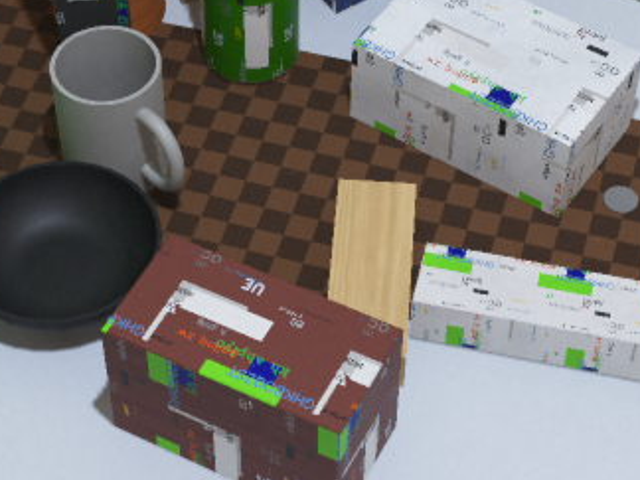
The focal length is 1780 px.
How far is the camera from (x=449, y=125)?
3.709 feet

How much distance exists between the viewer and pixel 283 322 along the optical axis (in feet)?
3.15

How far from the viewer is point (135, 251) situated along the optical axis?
1095 mm

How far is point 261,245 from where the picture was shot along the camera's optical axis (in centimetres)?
111.4

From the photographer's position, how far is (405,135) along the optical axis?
1.16m

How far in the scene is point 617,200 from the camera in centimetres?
113.7

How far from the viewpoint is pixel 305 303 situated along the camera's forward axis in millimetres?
968

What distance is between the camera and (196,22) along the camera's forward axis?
1242mm

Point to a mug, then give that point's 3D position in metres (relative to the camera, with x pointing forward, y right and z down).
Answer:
(121, 123), at (1.082, -0.121, -0.071)
